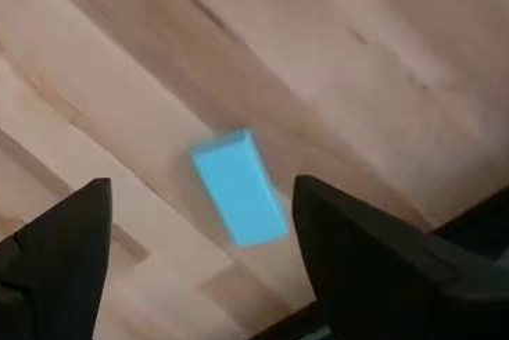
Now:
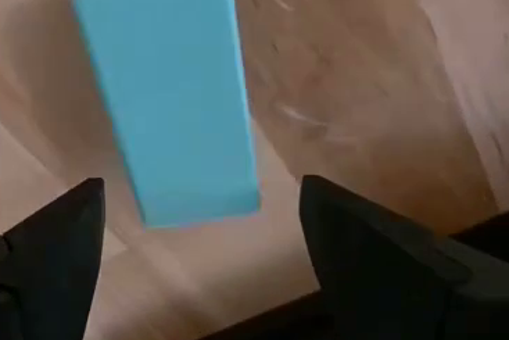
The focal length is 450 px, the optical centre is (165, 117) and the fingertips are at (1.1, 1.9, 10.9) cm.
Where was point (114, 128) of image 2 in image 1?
[214, 201]
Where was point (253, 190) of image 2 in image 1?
[282, 228]
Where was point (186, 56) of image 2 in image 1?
[239, 172]
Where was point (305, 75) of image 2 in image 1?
[298, 168]
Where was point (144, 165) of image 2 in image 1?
[230, 215]
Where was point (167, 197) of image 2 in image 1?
[243, 230]
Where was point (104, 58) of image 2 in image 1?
[207, 176]
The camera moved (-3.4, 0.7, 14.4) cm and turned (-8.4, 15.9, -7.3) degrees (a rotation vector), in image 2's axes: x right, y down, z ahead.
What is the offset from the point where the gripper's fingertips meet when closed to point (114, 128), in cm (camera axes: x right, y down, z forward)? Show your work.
In image 1: (214, 201)
Lens distortion: small
Corrected for the turn = (214, 201) rotated by (8.4, -15.9, 7.3) degrees = (82, 132)
Disparity in x = 82 - 114 = -32 px
Pixels from centre = 82 - 165 = -83 px
Depth = (focal length × move right - pixels from centre × move ahead) / disparity = (450 × (-3.4) - (-83) × 14.4) / (-32) = (-1530 - (-1195.2)) / (-32) = -334.8 / (-32) = 10.5 cm
Right of the camera = (x - centre x) × depth / focal length = (114 - 165) × 10.5 / 450 = -1.2 cm
Down from the camera = (y - centre y) × depth / focal length = (128 - 117) × 10.5 / 450 = 0.3 cm
From the fingertips = (right, down, depth) - fingertips = (-1.2, 0.3, 10.5) - (1.1, 1.9, 10.9) = (-2.3, -1.6, -0.4) cm
Is that point where the fingertips would close? maybe
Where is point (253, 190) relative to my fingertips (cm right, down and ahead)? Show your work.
In image 1: (282, 228)
Lens distortion: small
Corrected for the turn = (282, 228) rotated by (8.4, -15.9, 7.3) degrees = (143, 163)
Disparity in x = 143 - 253 = -110 px
Pixels from centre = 143 - 165 = -22 px
Depth = (focal length × move right - pixels from centre × move ahead) / disparity = (450 × (-3.4) - (-22) × 14.4) / (-110) = (-1530 - (-316.8)) / (-110) = -1213.2 / (-110) = 11.0 cm
Right of the camera = (x - centre x) × depth / focal length = (253 - 165) × 11.0 / 450 = 2.2 cm
Down from the camera = (y - centre y) × depth / focal length = (190 - 117) × 11.0 / 450 = 1.8 cm
From the fingertips = (right, down, depth) - fingertips = (2.2, 1.8, 11.0) - (1.1, 1.9, 10.9) = (1.1, -0.1, 0.1) cm
Is that point where the fingertips would close? yes
